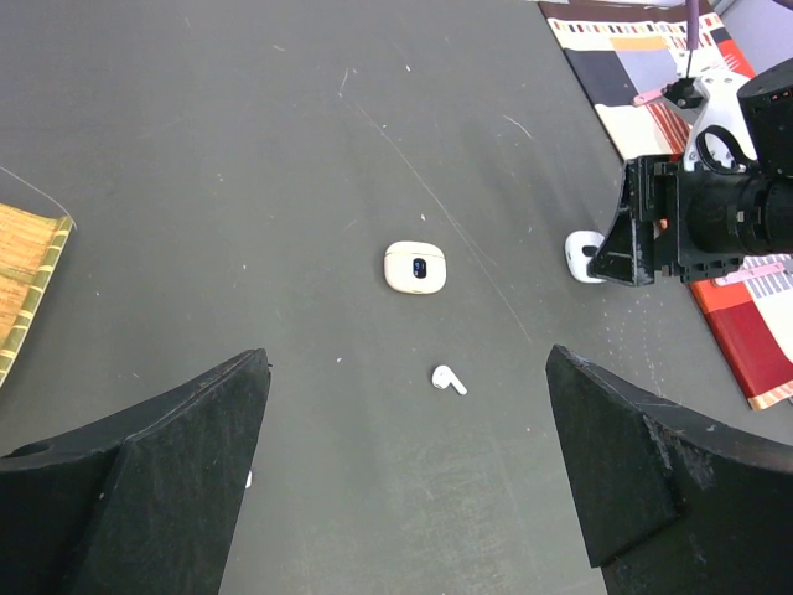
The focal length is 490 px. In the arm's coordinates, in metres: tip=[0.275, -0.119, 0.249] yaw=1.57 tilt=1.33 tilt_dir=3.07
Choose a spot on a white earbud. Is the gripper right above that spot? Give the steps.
White earbud: at (444, 377)
Spot straight below the gripper: (318, 457)
Error right in the image ≈ 0.096 m
Error up in the image ≈ 0.066 m
Image right, in the arm's axes = (cos(yaw), sin(yaw)) = (cos(1.57), sin(1.57)) = (0.001, 1.000)
Image up, in the arm's axes = (-sin(yaw), cos(yaw)) = (-1.000, 0.001)
Move = error right × image right + error up × image up = 0.096 × (0.001, 1.000) + 0.066 × (-1.000, 0.001) = (-0.066, 0.096) m
New position = tip + move = (0.275, -0.119) + (-0.066, 0.096) = (0.209, -0.023) m
Length of the move = √((-0.066)² + 0.096²) = 0.116 m
Lined up (within 0.02 m)? 0.116 ≥ 0.02, so no
